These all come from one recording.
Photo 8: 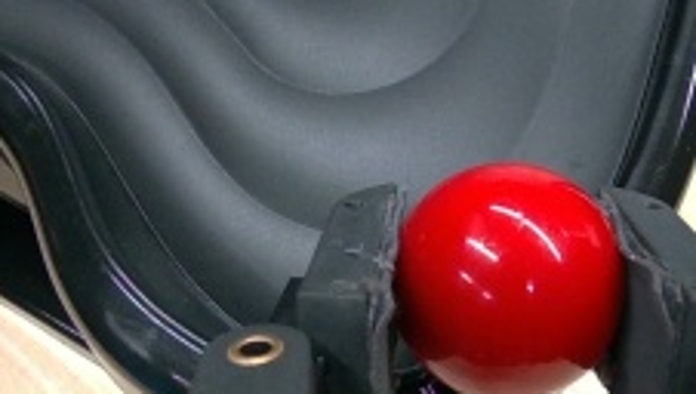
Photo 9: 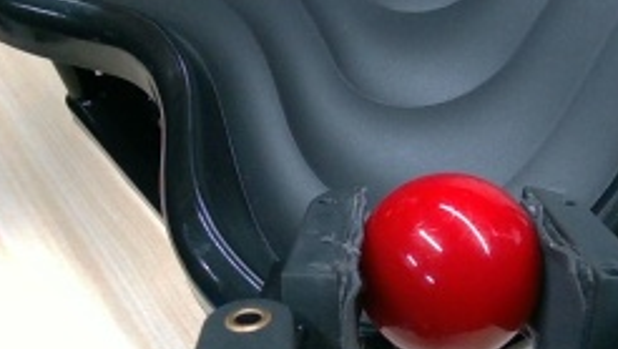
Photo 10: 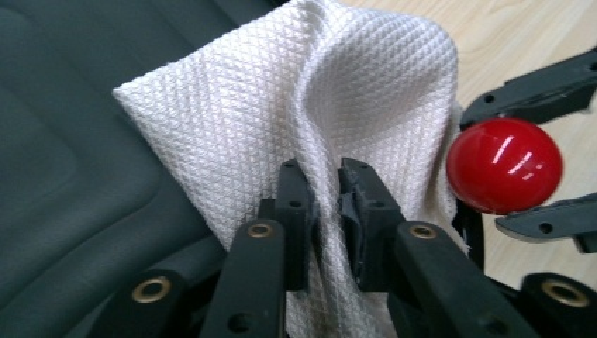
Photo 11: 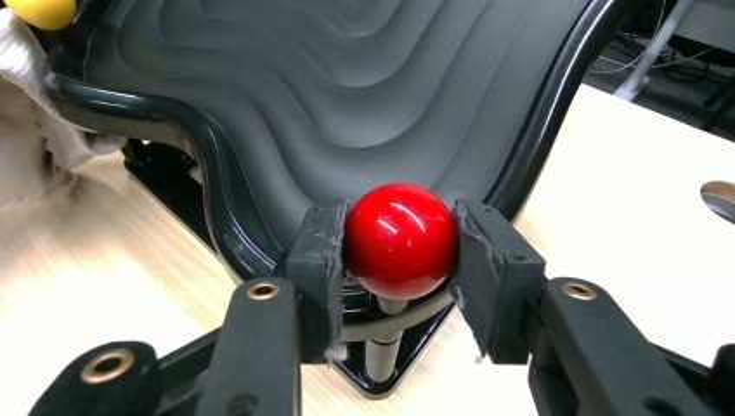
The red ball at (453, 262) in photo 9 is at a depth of 82 millimeters.
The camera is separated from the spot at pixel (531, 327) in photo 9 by 88 millimeters.
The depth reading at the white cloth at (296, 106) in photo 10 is 93 millimeters.
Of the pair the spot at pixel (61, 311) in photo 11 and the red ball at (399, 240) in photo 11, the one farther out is the spot at pixel (61, 311) in photo 11.
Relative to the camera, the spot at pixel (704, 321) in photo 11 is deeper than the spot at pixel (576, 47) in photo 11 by 99 millimeters.
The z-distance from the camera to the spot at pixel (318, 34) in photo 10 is 96 millimeters.
